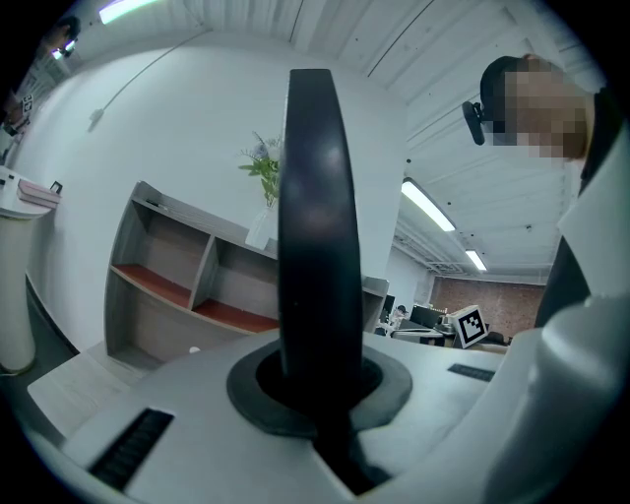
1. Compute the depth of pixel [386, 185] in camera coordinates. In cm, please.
roughly 68.5 cm
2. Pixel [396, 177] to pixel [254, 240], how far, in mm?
roughly 793 mm
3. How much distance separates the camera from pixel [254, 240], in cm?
roughly 40.9 cm
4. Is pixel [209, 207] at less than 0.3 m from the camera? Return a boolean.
false
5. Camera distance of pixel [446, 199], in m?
roughly 1.767 m
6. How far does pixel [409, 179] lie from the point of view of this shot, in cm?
roughly 132.7 cm
